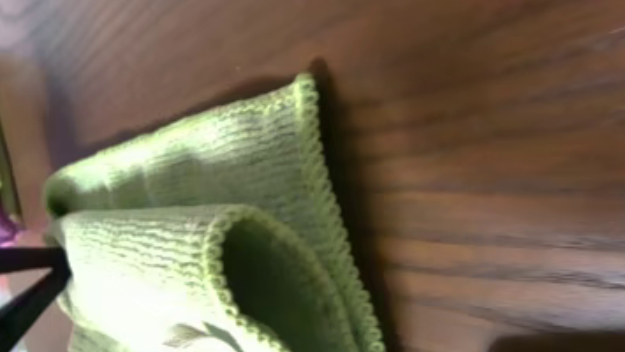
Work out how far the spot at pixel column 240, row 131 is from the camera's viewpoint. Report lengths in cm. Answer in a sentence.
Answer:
The spot at pixel column 240, row 131 appears at a camera distance of 13.2 cm.
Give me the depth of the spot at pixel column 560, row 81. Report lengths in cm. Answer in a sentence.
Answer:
From the viewpoint of this photo, the spot at pixel column 560, row 81 is 7.0 cm away.
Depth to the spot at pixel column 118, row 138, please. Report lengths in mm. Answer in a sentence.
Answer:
The distance between the lens and the spot at pixel column 118, row 138 is 214 mm.
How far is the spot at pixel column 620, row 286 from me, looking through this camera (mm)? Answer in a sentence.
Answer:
The z-distance from the camera to the spot at pixel column 620, row 286 is 70 mm.
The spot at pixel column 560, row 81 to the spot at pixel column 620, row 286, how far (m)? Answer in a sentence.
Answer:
The vector from the spot at pixel column 560, row 81 to the spot at pixel column 620, row 286 has a length of 0.025 m.
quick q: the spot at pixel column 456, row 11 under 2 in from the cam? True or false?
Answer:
False
